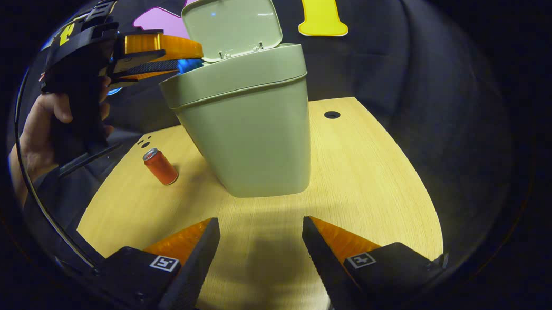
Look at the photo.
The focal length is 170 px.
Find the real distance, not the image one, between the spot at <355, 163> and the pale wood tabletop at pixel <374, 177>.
Between the spot at <355, 163> and the pale wood tabletop at pixel <374, 177>, the distance is 62 mm.
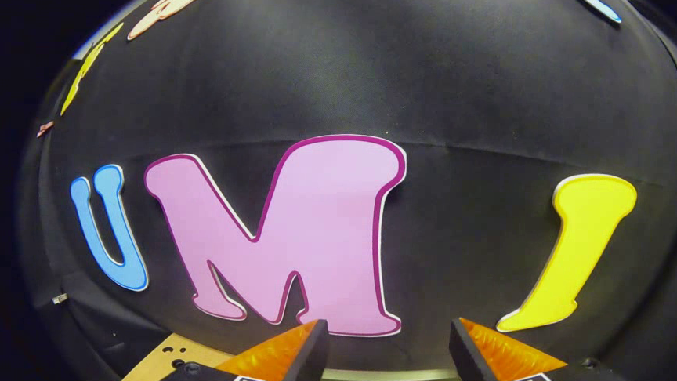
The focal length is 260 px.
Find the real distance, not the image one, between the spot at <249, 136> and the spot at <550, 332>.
Between the spot at <249, 136> and the spot at <550, 332>, the distance is 565 mm.
